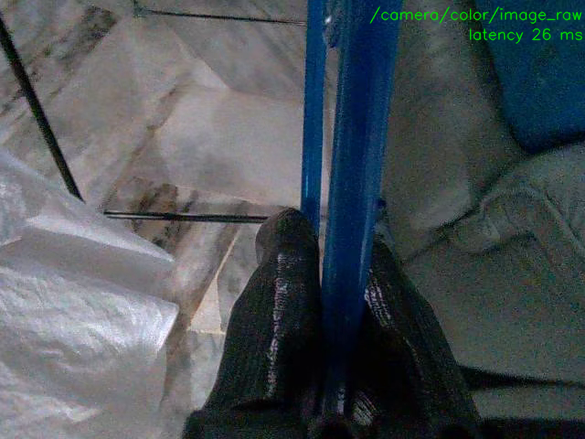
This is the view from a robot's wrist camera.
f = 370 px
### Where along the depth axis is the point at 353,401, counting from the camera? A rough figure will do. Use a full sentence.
The point at 353,401 is at a depth of 63 millimeters.

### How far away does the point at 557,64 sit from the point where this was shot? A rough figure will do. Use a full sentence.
From the viewpoint of this photo, the point at 557,64 is 365 millimeters away.

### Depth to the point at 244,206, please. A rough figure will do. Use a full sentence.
The point at 244,206 sits 839 millimeters from the camera.

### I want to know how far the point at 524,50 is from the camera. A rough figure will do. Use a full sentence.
The camera sees the point at 524,50 at a depth of 406 millimeters.

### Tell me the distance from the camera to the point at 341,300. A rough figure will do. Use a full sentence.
The point at 341,300 has a depth from the camera of 62 millimeters.

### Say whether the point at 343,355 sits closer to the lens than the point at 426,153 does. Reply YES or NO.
YES

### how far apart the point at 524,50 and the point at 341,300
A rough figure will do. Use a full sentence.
Between the point at 524,50 and the point at 341,300, the distance is 467 millimeters.

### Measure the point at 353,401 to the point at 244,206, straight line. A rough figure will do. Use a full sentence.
Measured point to point, the point at 353,401 and the point at 244,206 are 788 millimeters apart.

